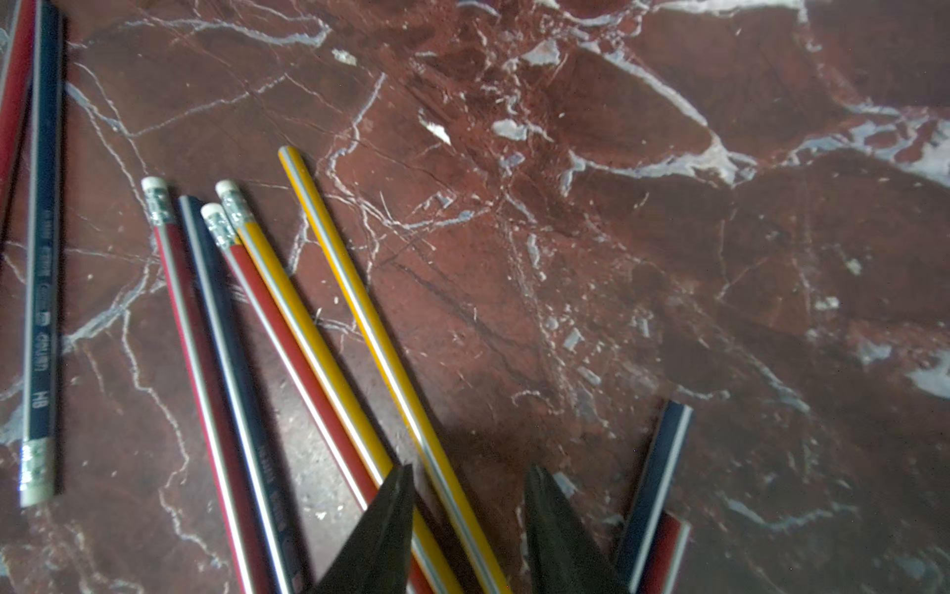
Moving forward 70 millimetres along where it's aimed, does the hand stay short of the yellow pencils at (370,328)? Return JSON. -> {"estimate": false}
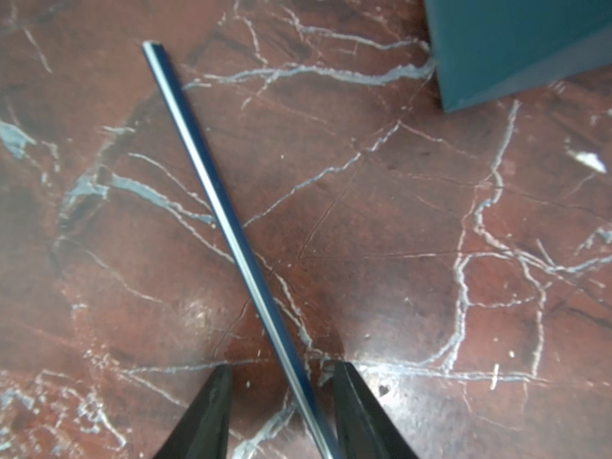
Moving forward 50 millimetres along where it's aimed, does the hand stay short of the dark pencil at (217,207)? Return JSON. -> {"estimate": false}
